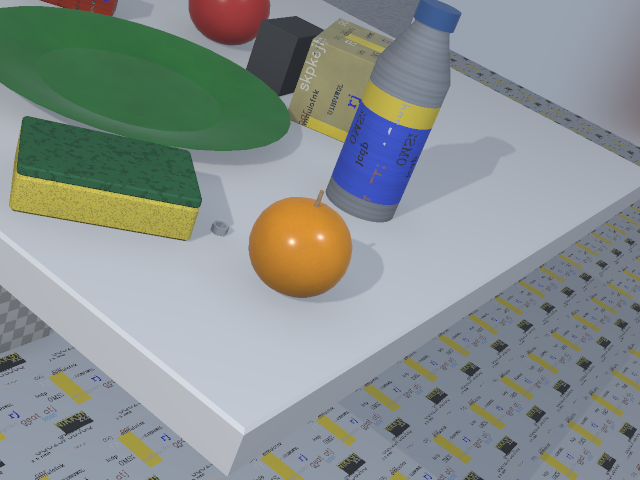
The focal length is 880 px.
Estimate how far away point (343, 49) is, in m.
0.734
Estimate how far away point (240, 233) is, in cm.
55.5
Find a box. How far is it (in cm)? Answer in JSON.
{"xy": [335, 78], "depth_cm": 74.0}
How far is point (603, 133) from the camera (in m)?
4.797
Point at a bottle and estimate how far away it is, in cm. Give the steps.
Location: (395, 116)
Opposite edges: (363, 95), (433, 123)
Size in pixels = sqrt((433 - 363)^2 + (123 - 95)^2) = 75 px
True size: about 5.3 cm
Depth = focal length * true size / size in pixels = 880 * 5.3 / 75 = 62.2 cm
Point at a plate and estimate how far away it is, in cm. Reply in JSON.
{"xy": [136, 80], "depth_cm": 71.0}
